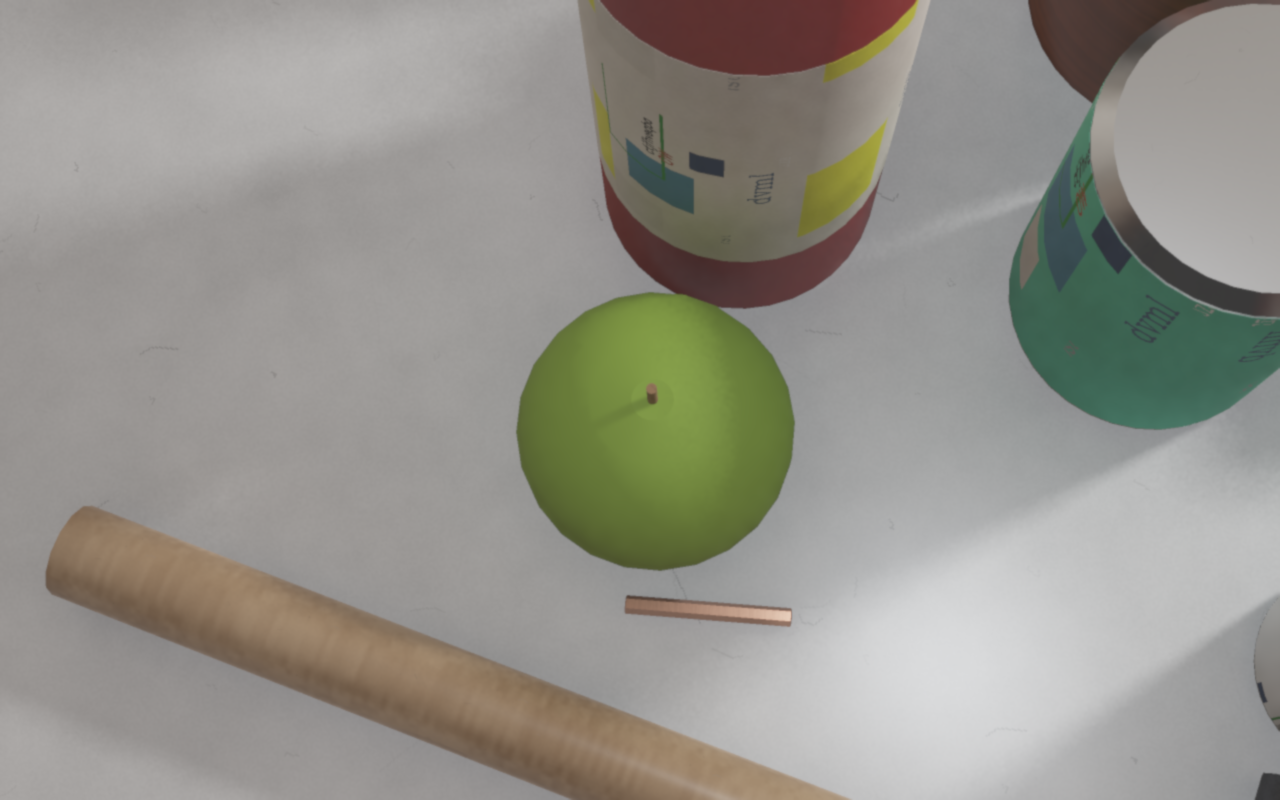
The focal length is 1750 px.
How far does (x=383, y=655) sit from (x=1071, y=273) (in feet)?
0.627

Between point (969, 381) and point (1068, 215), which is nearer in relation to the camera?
point (1068, 215)

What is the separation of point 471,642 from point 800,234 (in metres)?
0.138

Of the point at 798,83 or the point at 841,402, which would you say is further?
the point at 841,402

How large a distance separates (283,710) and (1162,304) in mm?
244

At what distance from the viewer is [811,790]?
429 millimetres

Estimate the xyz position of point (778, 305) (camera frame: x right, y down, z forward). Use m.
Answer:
(0.038, -0.026, 0.481)

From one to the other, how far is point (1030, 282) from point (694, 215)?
3.65 inches

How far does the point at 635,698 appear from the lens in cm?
45.5

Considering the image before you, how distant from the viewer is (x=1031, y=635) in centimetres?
45.6

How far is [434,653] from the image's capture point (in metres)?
0.438

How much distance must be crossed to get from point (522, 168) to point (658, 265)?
0.178ft

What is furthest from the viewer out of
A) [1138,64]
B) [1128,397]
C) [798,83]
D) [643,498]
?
[1128,397]

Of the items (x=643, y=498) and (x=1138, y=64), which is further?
(x=643, y=498)

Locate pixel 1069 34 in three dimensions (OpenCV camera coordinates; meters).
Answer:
(0.117, -0.099, 0.475)

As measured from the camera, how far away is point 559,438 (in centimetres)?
41.4

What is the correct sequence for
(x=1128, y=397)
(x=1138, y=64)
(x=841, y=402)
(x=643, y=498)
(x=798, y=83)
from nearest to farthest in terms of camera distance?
(x=798, y=83)
(x=1138, y=64)
(x=643, y=498)
(x=1128, y=397)
(x=841, y=402)

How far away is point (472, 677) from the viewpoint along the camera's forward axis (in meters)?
0.434

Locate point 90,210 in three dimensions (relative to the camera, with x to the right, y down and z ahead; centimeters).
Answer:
(-15.5, -5.4, 49.4)

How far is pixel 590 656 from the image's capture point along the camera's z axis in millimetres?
458

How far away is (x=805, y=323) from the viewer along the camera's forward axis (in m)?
0.479

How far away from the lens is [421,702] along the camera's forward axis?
43.2cm

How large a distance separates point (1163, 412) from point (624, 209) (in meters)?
0.147
